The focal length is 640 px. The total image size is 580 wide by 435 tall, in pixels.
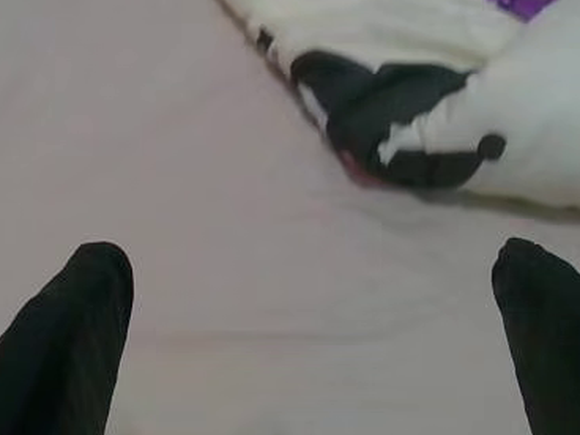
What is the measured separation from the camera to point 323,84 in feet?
1.52

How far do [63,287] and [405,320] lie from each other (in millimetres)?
329

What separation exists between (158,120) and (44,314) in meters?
0.41

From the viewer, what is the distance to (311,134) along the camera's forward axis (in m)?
0.48

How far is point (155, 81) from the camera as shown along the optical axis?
503mm

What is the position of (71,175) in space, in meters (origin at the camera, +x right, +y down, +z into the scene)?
(-0.151, -0.029, 0.442)

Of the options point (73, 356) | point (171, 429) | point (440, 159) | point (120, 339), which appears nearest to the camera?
point (73, 356)

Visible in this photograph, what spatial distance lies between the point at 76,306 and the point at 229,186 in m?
0.36

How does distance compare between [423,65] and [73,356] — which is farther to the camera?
[423,65]

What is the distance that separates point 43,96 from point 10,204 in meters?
0.10

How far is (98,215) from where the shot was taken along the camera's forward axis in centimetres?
42.5

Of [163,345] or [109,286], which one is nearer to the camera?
[109,286]

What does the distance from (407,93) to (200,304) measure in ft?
0.64

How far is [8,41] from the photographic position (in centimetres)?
52.1

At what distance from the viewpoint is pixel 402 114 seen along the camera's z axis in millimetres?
428

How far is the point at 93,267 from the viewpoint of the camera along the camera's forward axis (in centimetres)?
9.8

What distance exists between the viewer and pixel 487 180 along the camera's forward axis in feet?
1.37

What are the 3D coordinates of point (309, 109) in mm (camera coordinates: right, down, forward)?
(14, -80, 483)

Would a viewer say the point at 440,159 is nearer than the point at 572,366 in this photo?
No

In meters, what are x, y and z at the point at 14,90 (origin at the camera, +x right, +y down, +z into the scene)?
(-0.212, -0.097, 0.487)

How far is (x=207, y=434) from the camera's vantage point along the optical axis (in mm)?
348

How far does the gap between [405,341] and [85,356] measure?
0.33 m

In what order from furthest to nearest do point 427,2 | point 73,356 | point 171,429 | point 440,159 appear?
point 427,2 → point 440,159 → point 171,429 → point 73,356
